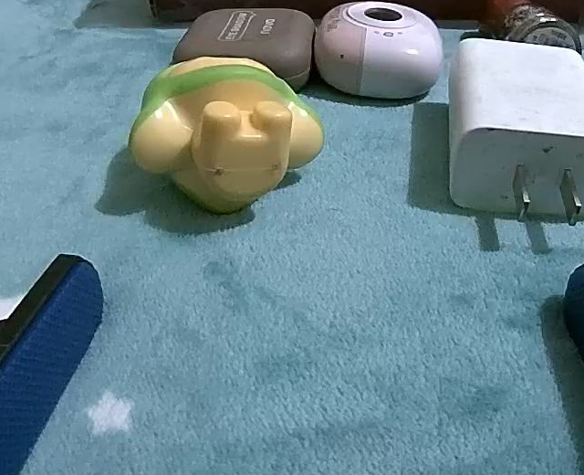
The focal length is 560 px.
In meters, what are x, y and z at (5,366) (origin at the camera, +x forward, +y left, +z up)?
(0.080, 0.044, -0.022)

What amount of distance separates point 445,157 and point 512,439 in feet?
0.296

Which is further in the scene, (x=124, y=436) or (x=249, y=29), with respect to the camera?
(x=249, y=29)

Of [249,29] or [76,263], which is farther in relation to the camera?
[249,29]

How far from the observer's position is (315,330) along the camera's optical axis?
110mm

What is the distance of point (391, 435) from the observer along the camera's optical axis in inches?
3.58

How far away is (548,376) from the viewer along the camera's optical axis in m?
0.097

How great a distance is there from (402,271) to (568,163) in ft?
0.159

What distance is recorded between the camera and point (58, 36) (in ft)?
0.770

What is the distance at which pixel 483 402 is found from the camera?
0.094m

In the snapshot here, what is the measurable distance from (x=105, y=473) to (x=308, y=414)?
0.118 ft

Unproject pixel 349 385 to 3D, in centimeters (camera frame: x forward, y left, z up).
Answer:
(9.9, -1.0, -2.7)

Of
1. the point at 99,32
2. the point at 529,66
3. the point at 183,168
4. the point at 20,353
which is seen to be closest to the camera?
the point at 20,353

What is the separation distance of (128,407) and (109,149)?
0.090 metres

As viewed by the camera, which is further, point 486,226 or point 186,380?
point 486,226

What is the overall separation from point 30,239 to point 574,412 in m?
0.124

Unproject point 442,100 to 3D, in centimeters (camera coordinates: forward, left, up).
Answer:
(18.2, -5.1, 4.6)

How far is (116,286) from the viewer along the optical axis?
0.388 ft

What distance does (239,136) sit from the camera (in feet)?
0.387

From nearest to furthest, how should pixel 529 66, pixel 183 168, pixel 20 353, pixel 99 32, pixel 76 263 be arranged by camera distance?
pixel 20 353, pixel 76 263, pixel 183 168, pixel 529 66, pixel 99 32

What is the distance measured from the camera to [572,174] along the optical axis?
12.5 centimetres

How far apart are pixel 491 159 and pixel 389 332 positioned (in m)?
0.050

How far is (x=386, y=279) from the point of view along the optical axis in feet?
0.393
